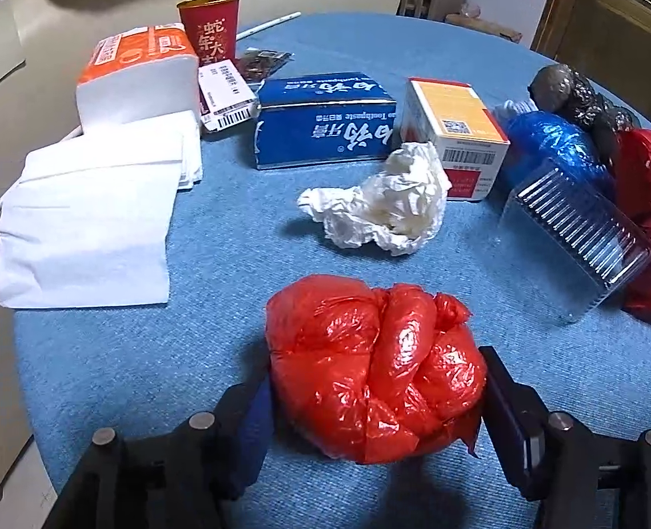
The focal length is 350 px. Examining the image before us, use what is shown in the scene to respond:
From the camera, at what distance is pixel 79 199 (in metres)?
0.165

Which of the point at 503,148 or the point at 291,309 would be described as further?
the point at 503,148

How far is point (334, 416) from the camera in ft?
0.290

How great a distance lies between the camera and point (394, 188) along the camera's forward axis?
0.151 metres

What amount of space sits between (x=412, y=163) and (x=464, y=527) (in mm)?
156

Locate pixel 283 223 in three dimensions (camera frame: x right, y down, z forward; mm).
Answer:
(-24, -23, 193)

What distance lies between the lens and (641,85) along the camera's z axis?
1437 millimetres

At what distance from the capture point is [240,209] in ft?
0.653

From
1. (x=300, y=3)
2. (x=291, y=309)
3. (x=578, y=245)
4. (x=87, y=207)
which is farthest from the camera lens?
(x=300, y=3)

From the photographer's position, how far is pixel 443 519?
0.101 metres

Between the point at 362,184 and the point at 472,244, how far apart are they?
72 millimetres

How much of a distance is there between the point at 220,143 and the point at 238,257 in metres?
0.113

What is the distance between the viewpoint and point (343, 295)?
105mm

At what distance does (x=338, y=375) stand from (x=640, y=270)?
6.49 inches

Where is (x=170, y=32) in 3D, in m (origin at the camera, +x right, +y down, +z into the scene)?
(-0.134, -0.186, 0.221)

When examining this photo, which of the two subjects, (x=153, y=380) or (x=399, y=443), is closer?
(x=399, y=443)

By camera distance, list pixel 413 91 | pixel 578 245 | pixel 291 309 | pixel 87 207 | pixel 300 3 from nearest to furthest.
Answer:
1. pixel 291 309
2. pixel 578 245
3. pixel 87 207
4. pixel 413 91
5. pixel 300 3

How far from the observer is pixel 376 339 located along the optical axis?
0.098 metres

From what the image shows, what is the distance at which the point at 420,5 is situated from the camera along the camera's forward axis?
155.6cm

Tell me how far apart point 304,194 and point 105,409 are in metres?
0.139

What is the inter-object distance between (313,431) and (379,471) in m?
0.045

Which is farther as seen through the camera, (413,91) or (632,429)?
(413,91)

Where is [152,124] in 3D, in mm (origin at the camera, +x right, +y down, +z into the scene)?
(-114, -88, 195)
